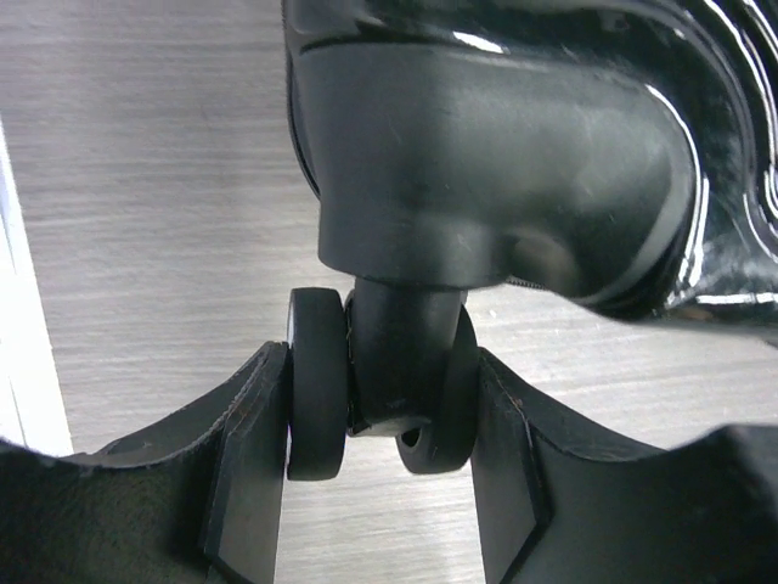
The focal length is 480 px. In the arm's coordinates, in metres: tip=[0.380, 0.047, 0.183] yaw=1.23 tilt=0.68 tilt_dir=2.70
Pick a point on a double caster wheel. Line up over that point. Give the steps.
Double caster wheel: at (378, 387)
Going straight down, the gripper lands at: (379, 353)
Error right in the picture ≈ -0.003 m
Error up in the picture ≈ 0.003 m
Picture right, in the arm's axes = (cos(yaw), sin(yaw)) = (cos(1.23), sin(1.23)) = (0.334, 0.942)
Picture up, in the arm's axes = (-sin(yaw), cos(yaw)) = (-0.942, 0.334)
Move = error right × picture right + error up × picture up = -0.003 × (0.334, 0.942) + 0.003 × (-0.942, 0.334) = (-0.004, -0.002) m
Target = tip + move = (0.380, 0.047) + (-0.004, -0.002) = (0.376, 0.045) m
Distance to move = √((-0.004)² + (-0.002)²) = 0.004 m
Already lined up (within 0.02 m)? 0.004 < 0.02, so yes
